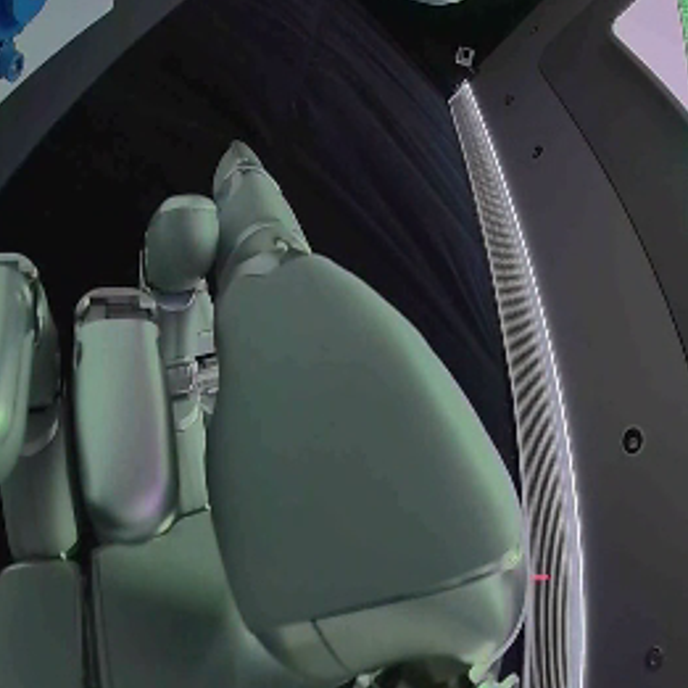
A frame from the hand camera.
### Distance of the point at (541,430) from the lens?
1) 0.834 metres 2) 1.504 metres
2

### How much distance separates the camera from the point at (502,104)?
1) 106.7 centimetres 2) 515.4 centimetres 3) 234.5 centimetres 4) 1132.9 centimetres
3

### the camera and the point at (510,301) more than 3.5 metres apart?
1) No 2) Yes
1

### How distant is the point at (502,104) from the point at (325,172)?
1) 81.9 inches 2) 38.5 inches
1

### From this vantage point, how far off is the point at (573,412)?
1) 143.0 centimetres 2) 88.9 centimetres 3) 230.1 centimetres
1

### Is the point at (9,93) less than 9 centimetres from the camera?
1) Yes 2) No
2

